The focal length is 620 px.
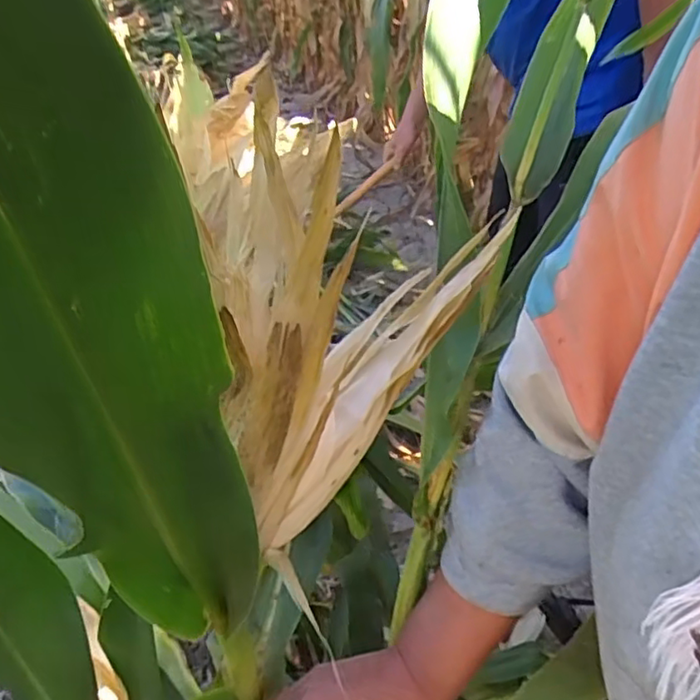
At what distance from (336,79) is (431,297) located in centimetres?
211.4

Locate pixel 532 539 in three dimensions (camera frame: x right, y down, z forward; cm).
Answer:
(10.7, 11.1, 36.2)

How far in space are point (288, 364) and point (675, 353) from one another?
15.4cm

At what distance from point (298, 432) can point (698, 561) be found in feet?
0.537

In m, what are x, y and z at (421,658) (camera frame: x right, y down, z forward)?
(0.045, 0.193, 0.387)

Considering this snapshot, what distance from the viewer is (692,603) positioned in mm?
194

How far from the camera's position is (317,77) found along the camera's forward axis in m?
2.453

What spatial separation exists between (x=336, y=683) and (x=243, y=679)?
0.231ft

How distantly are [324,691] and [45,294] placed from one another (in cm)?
34.5

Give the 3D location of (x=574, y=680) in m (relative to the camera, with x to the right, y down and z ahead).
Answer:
(0.122, 0.181, 0.338)

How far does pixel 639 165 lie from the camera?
24.7cm

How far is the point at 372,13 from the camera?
73.73 inches

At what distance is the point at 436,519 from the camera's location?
42.5 cm

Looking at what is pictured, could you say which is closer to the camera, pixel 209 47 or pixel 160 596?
pixel 160 596

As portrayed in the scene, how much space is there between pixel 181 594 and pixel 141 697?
0.431ft

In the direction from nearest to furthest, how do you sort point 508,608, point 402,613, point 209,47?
point 508,608 → point 402,613 → point 209,47

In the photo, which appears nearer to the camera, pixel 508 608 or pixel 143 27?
pixel 508 608

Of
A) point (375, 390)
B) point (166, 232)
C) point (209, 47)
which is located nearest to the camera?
point (166, 232)

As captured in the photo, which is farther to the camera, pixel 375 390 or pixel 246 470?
pixel 375 390

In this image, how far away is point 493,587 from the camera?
37.7cm

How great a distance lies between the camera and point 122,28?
2040 millimetres

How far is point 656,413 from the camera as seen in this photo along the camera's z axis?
0.245 m

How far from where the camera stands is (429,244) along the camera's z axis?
2.256 meters
